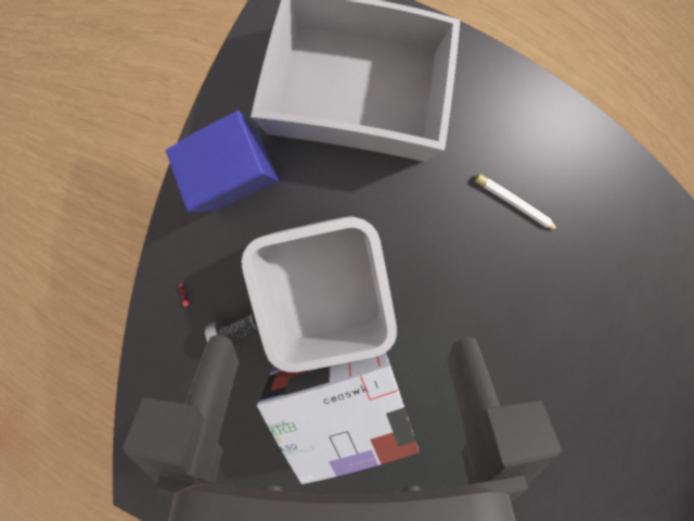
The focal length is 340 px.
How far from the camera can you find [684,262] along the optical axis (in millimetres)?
316

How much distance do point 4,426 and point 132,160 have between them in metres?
2.114

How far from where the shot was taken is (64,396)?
4.095 ft

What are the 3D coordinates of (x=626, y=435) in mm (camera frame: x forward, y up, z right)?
(352, -267, 425)

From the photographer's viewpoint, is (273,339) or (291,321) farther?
(291,321)

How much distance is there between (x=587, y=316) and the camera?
320 mm

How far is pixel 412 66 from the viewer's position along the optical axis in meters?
0.277

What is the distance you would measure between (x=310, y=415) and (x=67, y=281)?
1519 millimetres

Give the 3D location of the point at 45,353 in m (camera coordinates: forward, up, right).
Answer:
(1.214, -0.466, -1.519)

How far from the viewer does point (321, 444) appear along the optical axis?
9.76 inches

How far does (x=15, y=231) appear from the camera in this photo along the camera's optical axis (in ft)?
3.690

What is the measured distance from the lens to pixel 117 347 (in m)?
1.213

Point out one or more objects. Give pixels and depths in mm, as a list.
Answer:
- block (220, 164): 227 mm
- bin (320, 294): 305 mm
- bolt (232, 329): 289 mm
- box (337, 418): 244 mm
- pencil (513, 200): 291 mm

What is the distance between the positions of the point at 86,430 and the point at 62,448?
1.199ft

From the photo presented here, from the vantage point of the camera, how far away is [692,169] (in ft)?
3.803

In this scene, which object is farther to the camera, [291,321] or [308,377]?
[291,321]

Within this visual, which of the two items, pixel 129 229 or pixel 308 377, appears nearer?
pixel 308 377

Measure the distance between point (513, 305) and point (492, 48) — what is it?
0.856 feet
